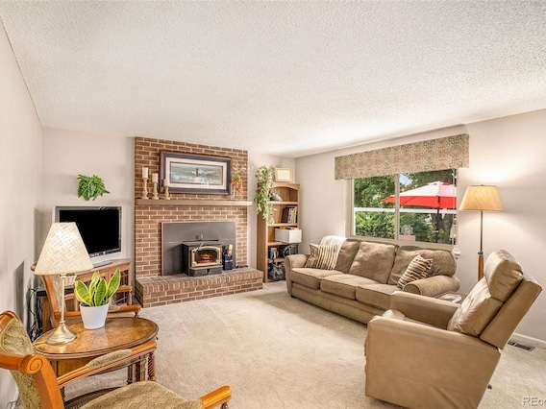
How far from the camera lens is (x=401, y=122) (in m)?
3.84

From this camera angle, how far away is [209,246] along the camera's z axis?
5227 mm

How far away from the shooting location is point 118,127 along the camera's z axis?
4325 millimetres

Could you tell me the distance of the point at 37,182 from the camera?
4007 millimetres

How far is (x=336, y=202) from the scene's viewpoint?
5667 millimetres

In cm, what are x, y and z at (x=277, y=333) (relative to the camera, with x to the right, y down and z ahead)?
(5, 139, 352)

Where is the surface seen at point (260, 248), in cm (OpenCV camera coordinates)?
(-24, 80, 602)

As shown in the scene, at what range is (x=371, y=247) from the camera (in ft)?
14.9

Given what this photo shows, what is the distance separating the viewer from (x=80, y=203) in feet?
14.9

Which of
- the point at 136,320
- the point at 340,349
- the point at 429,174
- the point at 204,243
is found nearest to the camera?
the point at 136,320

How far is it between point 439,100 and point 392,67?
985 millimetres

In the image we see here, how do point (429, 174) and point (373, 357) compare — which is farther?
point (429, 174)

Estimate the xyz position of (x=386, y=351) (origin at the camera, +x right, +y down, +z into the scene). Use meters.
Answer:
(0.77, 1.00, 2.20)

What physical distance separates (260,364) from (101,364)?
162 cm

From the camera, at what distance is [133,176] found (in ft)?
16.2

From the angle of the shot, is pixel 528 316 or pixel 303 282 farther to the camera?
pixel 303 282

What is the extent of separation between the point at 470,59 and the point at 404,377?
220 cm

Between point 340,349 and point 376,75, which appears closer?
point 376,75

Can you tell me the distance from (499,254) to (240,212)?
419 centimetres

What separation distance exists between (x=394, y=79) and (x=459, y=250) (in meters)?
2.48

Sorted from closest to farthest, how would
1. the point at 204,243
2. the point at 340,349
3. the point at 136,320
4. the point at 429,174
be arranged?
the point at 136,320 < the point at 340,349 < the point at 429,174 < the point at 204,243

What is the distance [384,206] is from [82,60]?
166 inches

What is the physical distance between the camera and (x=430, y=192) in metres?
4.40
